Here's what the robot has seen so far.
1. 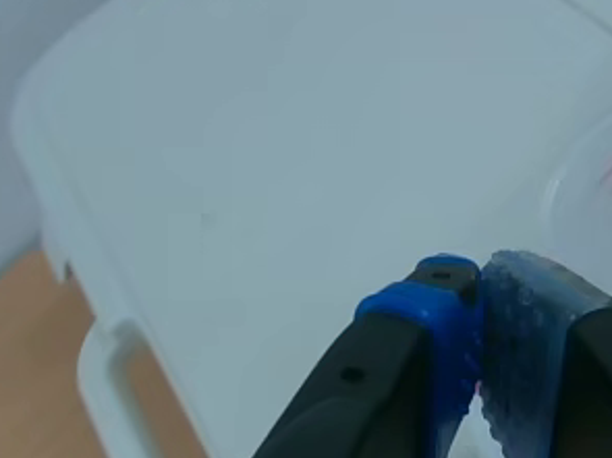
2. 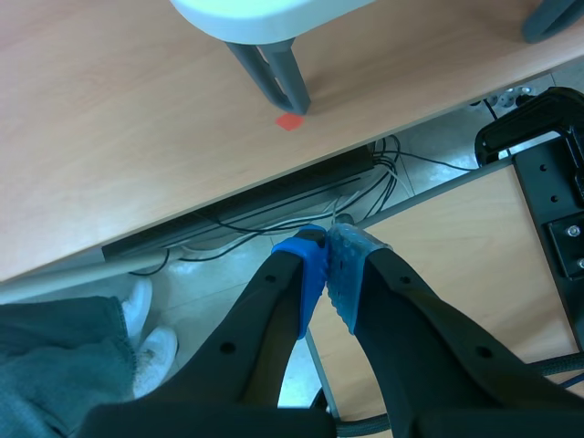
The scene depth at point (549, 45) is 341 millimetres.
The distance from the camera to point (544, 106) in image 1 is 353 millimetres.
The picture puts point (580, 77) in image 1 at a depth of 353 millimetres.
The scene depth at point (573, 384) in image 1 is 100 millimetres.
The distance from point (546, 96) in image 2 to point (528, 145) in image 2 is 73 millimetres.
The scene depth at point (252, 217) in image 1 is 394 millimetres.
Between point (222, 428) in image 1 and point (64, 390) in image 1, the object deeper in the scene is point (64, 390) in image 1.
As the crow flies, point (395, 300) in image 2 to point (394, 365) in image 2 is 16 millimetres.
